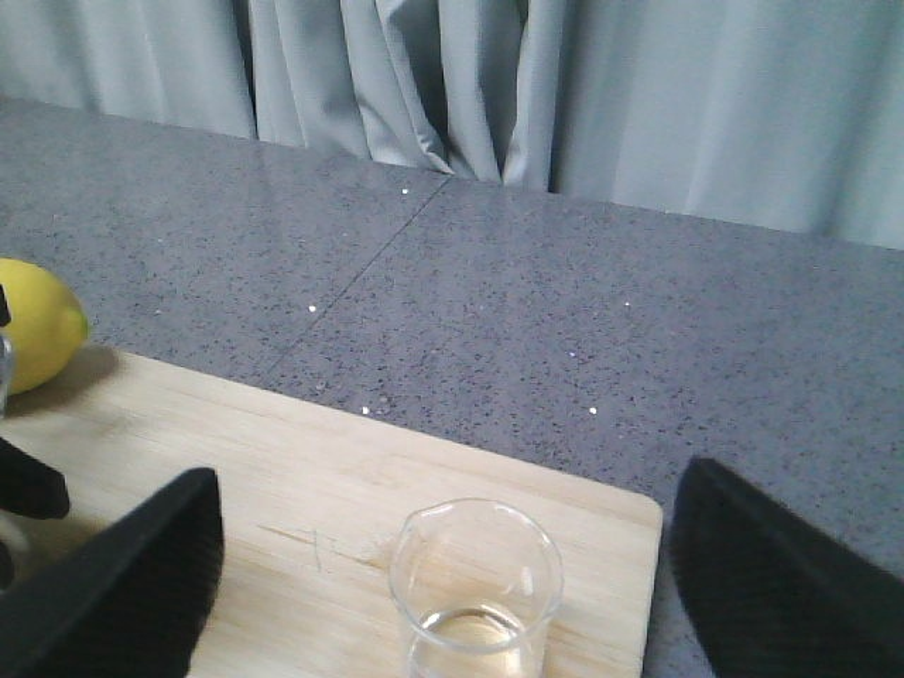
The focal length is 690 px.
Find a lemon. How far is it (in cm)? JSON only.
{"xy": [45, 331], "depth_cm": 31.4}
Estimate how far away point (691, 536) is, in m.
0.111
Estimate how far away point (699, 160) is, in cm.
53.7
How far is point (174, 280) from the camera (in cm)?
45.8
